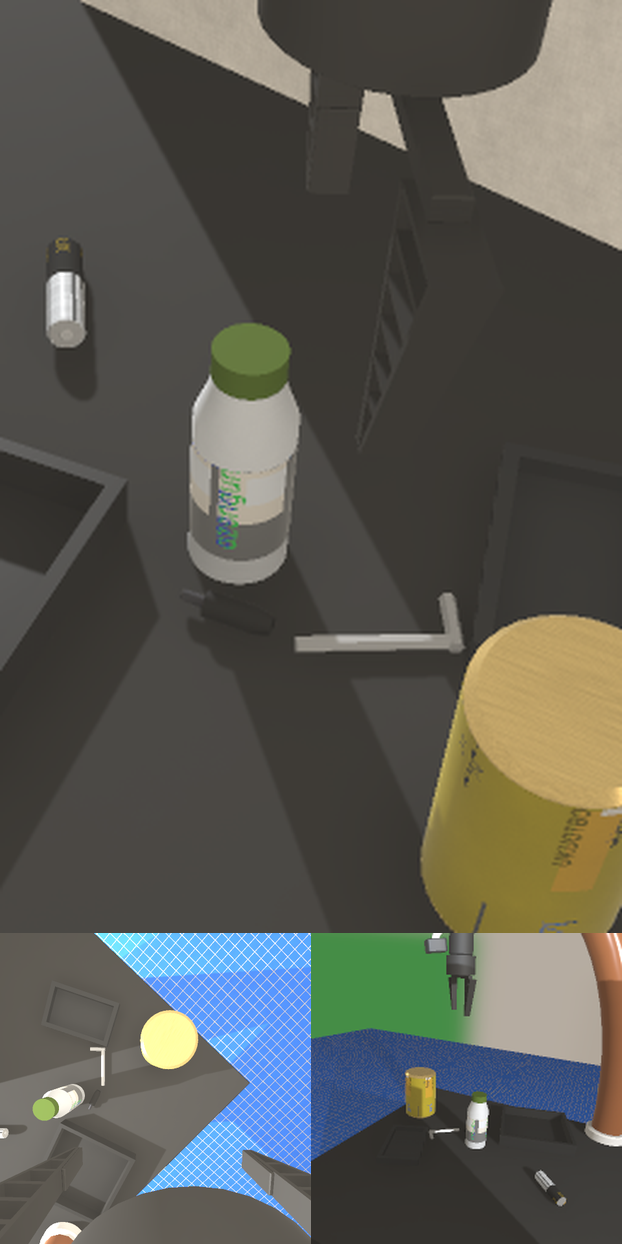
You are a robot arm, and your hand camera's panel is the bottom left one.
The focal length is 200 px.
Is the arm lined up on the can, give or take 3.9 cm?
a) Yes
b) No
Answer: b) No
How far vertically does the bottle sit from the gripper's forward line, in the gripper's own frame?
Answer: 0.6 cm up
Does the hand have to go higher or lower in its camera image to point at the hex key?
a) down
b) up
Answer: b) up
If the hand keeps moving straight where it points, how far until the fingertips are level with the hex key?
a) 24.3 cm
b) 13.6 cm
c) 7.6 cm
Answer: a) 24.3 cm
Horizontal alignment with the hex key requires moving which way, left or right?
a) left
b) right
Answer: a) left
Along the gripper's axis, how far is the bottle ahead of the jaws?
a) 25.6 cm
b) 42.8 cm
c) 15.4 cm
Answer: c) 15.4 cm
